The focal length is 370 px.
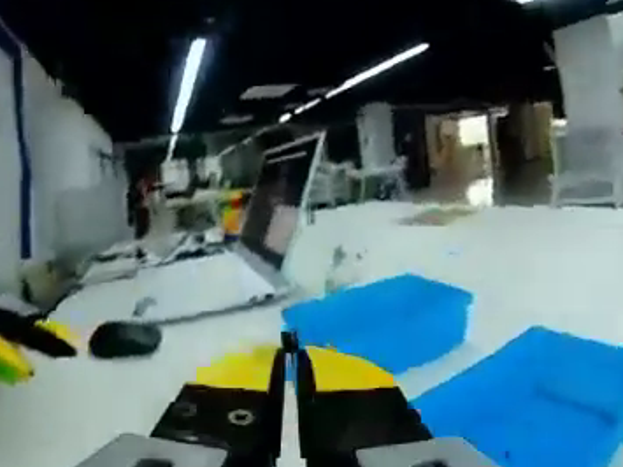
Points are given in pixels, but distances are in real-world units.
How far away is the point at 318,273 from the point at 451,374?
0.411 m

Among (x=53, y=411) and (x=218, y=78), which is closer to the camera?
(x=53, y=411)

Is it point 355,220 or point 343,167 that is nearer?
point 355,220

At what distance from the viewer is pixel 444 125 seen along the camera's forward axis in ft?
13.585

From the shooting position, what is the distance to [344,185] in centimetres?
487.3

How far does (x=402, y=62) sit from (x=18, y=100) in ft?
14.624

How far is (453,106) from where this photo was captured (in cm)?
405.7

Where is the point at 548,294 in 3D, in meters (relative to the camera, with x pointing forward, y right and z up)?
(0.408, 0.306, -0.090)

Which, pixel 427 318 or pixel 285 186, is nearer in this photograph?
pixel 427 318

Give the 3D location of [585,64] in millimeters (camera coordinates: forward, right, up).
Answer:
(3280, 3430, 1875)

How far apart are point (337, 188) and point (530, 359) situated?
4.737m

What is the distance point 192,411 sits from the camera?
73 millimetres

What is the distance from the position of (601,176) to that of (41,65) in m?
5.324

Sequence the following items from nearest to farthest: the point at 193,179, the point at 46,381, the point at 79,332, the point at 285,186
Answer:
the point at 46,381, the point at 79,332, the point at 285,186, the point at 193,179

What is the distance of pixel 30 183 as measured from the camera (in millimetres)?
2852

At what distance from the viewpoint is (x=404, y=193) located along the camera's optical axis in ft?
14.886

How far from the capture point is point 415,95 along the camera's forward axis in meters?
4.247

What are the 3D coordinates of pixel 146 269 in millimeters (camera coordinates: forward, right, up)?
(811, -383, -95)

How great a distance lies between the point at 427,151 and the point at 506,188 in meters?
1.083

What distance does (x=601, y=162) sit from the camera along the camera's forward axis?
68.35 inches

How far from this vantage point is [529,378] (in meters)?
0.227

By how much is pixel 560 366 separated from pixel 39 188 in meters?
4.154

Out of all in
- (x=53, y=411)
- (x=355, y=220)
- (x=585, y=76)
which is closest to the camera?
(x=53, y=411)
